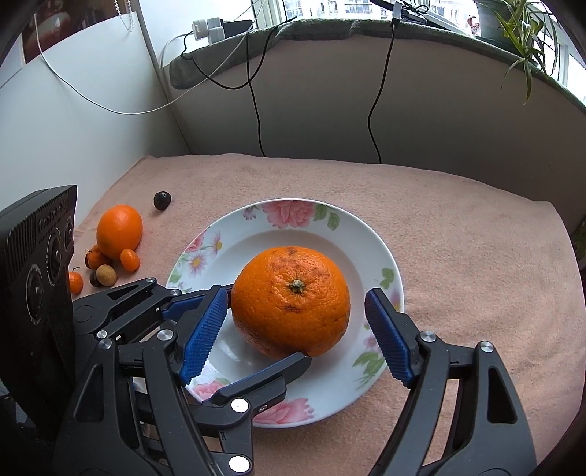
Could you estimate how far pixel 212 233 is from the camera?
195mm

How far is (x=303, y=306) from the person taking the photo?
0.109m

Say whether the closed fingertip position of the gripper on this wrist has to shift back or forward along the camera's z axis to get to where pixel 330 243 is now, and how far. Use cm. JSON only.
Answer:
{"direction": "forward", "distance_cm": 5.2}

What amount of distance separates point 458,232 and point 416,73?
0.842ft

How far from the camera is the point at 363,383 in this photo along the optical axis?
100 mm

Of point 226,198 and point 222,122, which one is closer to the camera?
point 226,198

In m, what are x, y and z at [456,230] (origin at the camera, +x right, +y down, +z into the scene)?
(0.163, -0.001, 0.184)

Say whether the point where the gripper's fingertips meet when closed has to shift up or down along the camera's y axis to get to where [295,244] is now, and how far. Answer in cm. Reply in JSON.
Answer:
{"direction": "up", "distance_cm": 2.6}

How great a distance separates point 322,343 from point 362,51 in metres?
0.379

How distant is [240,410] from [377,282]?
117mm

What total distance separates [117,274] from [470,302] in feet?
1.255

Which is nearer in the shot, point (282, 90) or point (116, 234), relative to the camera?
point (116, 234)

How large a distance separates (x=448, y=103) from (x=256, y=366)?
428mm

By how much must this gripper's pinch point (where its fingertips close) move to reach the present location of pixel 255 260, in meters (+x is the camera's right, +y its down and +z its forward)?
(-0.024, -0.020, 0.002)

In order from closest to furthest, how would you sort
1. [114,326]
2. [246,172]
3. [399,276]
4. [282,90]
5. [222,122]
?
[114,326]
[399,276]
[246,172]
[282,90]
[222,122]

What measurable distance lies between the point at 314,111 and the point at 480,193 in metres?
0.301

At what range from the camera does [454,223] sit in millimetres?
190

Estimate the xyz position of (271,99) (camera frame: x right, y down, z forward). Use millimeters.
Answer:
(-43, -246, 371)

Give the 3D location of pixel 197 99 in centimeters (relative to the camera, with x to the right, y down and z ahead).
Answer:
(-22.4, -30.5, 42.0)

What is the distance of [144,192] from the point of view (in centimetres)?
33.0

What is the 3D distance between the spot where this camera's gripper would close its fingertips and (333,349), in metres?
0.047

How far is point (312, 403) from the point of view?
101mm

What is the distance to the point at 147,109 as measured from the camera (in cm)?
40.2

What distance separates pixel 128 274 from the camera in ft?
0.718

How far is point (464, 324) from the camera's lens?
0.128 m

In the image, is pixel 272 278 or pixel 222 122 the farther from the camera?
pixel 222 122

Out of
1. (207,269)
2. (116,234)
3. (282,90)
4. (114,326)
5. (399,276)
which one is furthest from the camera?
(282,90)
